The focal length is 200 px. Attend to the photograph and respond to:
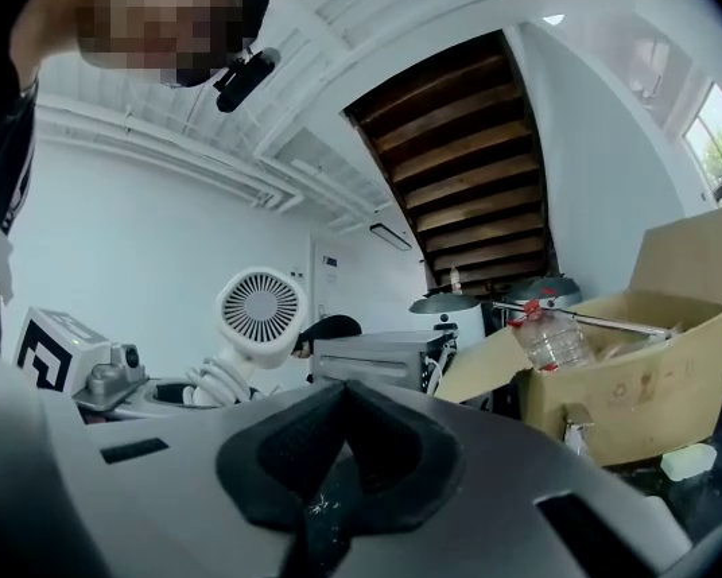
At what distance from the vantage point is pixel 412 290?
4.24 m

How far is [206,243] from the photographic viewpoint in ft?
5.22

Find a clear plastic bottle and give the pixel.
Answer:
[547,334]

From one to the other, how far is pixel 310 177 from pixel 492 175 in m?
1.60

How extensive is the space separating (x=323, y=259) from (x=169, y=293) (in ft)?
5.82

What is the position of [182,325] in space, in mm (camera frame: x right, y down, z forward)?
(-1500, 325, 1365)

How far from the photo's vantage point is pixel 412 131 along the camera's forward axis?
123.5cm

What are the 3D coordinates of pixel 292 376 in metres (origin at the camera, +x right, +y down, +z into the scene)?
(-0.730, 0.958, 2.055)

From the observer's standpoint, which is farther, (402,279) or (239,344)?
(402,279)

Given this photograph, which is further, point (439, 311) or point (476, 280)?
point (476, 280)

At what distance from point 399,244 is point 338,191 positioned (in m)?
1.56

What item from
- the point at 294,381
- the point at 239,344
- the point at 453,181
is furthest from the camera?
the point at 294,381

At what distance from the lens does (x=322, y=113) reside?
1.13m

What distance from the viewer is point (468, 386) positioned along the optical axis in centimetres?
44.3

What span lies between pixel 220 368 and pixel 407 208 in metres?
1.85

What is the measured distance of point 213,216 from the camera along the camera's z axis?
1.65 metres

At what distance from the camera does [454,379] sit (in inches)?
21.05

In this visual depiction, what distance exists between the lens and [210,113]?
1.09 m

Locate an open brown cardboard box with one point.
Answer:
(648,369)

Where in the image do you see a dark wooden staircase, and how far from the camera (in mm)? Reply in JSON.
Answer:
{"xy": [461, 152], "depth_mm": 1230}
